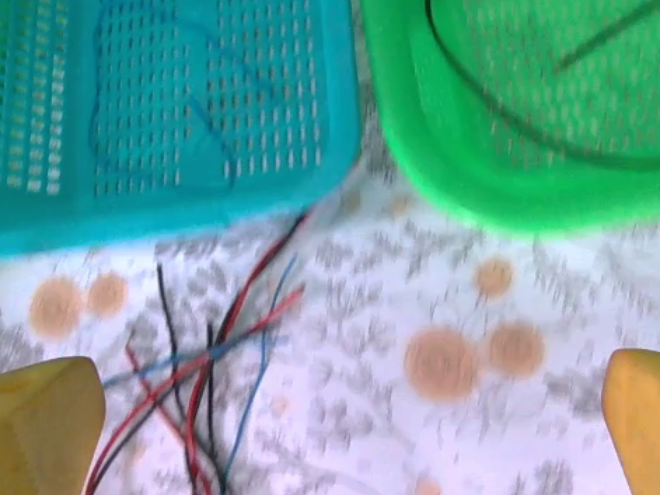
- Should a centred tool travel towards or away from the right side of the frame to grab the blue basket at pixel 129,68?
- away from
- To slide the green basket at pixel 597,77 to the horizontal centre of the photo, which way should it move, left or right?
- left
